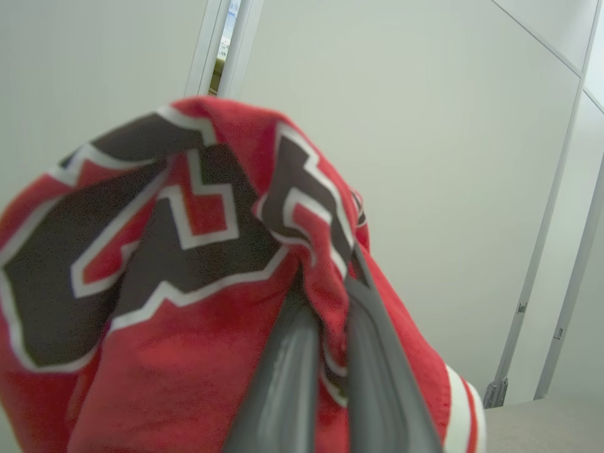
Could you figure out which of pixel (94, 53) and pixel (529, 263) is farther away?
pixel (529, 263)
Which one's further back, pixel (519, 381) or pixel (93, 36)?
pixel (519, 381)
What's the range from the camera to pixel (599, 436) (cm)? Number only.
48.1
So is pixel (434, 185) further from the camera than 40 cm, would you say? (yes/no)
yes
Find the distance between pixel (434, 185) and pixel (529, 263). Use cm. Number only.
56.8
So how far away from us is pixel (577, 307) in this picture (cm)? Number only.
75.6
